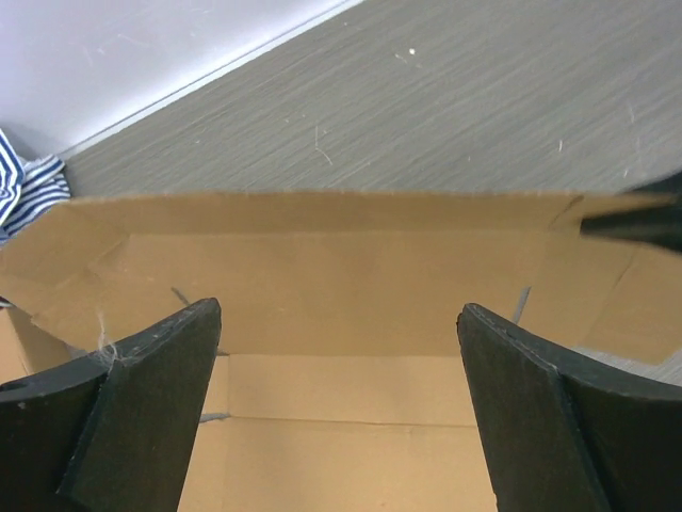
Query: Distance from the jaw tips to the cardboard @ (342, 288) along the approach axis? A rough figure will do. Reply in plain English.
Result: To be level with the cardboard @ (342, 288), the gripper must still advance 3 inches.
